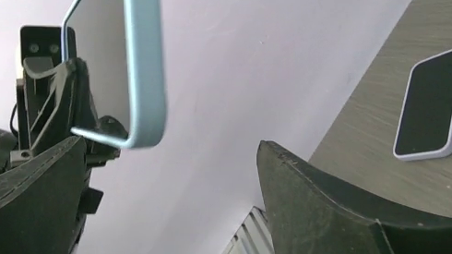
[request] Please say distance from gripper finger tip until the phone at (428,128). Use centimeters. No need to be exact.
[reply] 41 cm
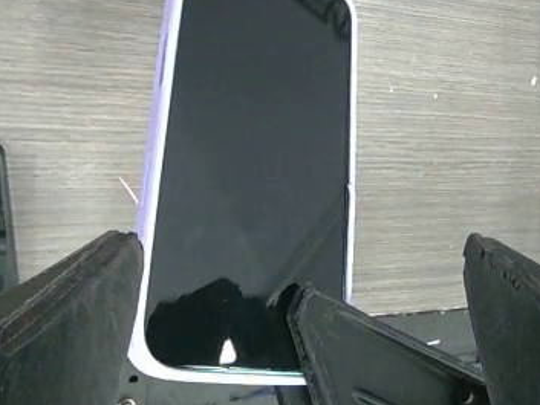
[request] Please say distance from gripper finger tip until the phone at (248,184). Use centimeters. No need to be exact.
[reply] 5 cm
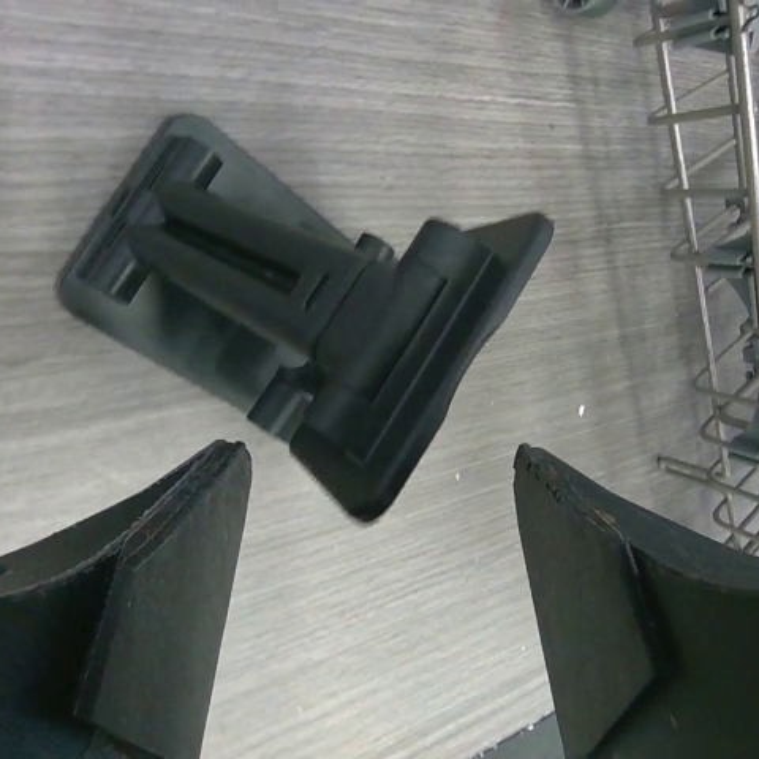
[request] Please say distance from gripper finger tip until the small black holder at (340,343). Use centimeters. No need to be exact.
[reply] 4 cm
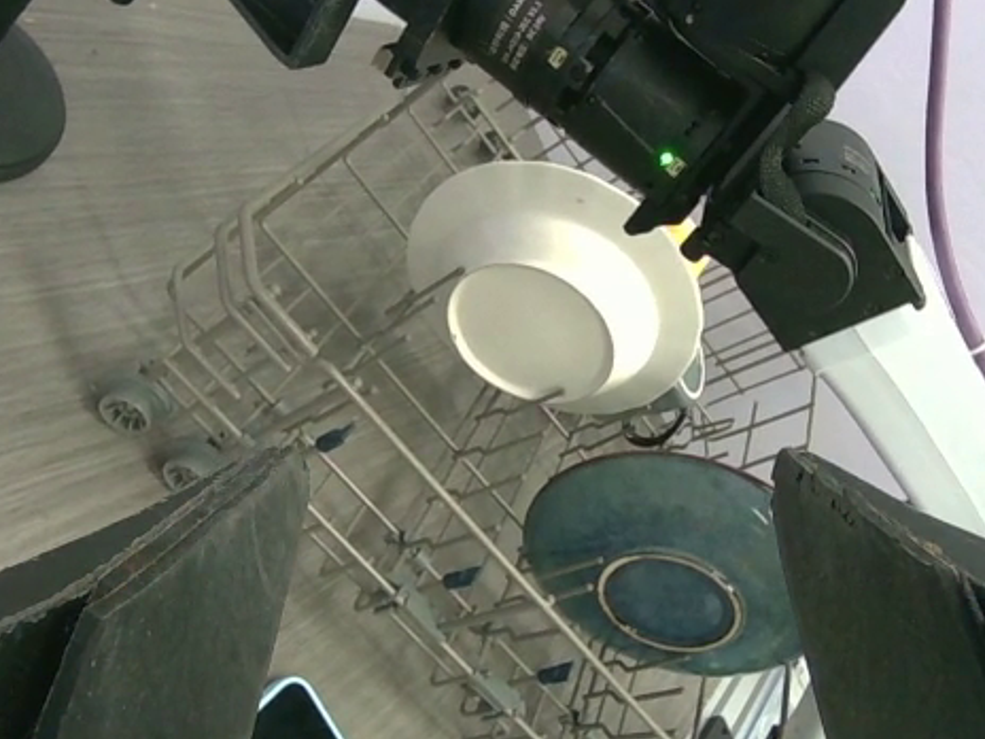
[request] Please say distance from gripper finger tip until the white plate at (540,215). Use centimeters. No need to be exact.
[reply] 37 cm
